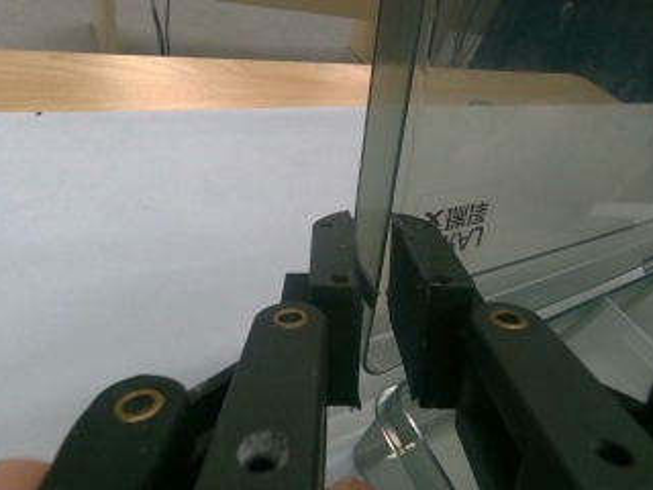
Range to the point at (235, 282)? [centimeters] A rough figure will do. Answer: That's 17 cm.
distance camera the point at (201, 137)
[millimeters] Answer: Roughly 226 mm from the viewpoint.
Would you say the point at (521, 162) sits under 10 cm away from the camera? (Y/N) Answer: N.
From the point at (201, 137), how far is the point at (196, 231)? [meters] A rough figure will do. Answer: Just about 0.07 m.
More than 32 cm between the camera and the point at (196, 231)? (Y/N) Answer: N.
